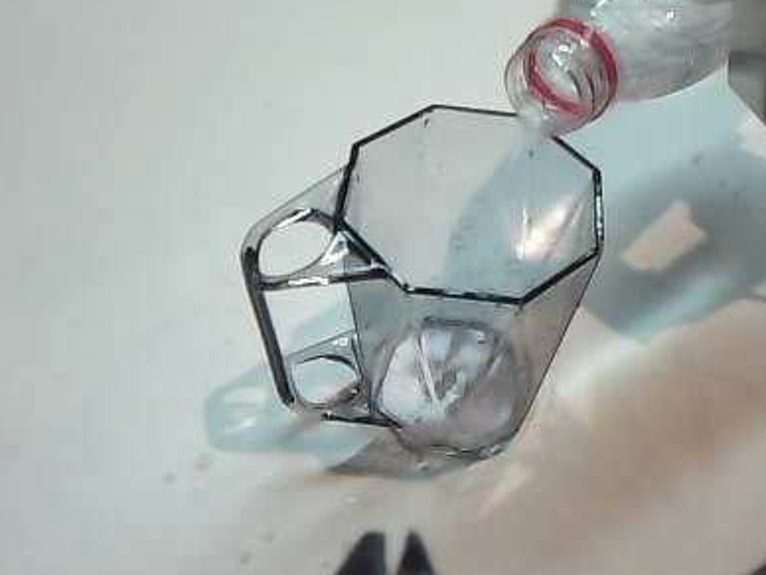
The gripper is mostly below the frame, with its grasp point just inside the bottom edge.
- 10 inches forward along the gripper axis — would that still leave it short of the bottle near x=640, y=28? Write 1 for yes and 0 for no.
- 0
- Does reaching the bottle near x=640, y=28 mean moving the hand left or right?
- Right for the bottle near x=640, y=28.
